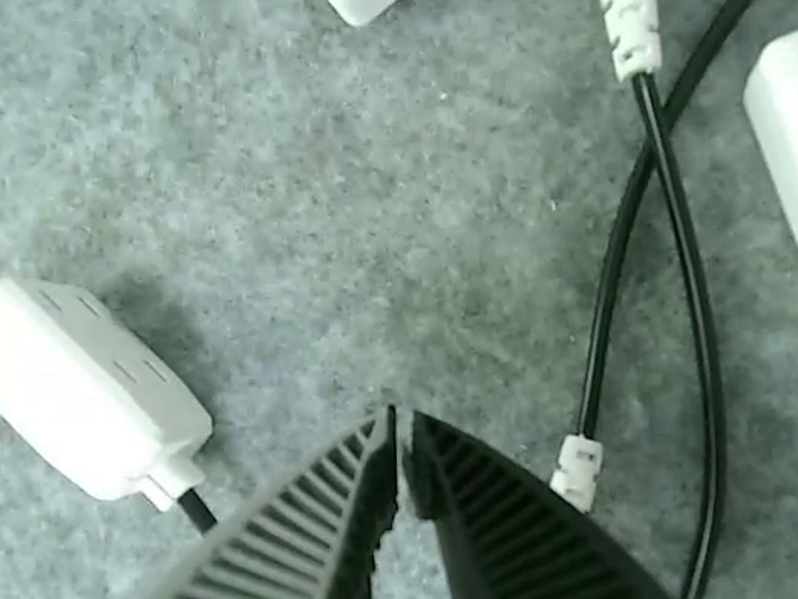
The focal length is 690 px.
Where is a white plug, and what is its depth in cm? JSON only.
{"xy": [89, 397], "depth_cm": 13.7}
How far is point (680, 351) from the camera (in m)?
0.139
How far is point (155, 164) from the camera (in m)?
0.163
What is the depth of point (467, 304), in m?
0.148
